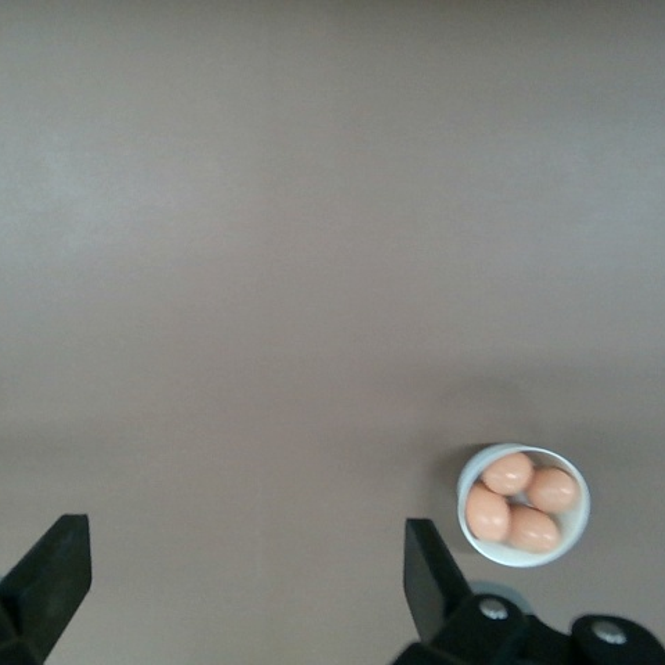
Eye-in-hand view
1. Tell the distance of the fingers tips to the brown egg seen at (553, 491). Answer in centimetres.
Around 43.1 centimetres
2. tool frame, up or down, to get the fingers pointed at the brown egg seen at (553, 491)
Down
